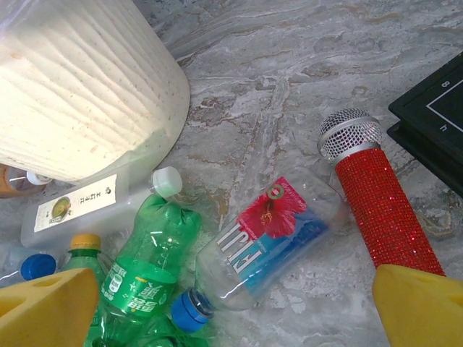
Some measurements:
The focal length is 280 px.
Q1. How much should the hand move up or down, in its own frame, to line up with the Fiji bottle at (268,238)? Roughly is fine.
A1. Down: 6 cm.

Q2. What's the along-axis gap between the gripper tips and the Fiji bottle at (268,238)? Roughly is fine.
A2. Approximately 10 cm.

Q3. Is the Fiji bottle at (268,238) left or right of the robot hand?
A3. Right.

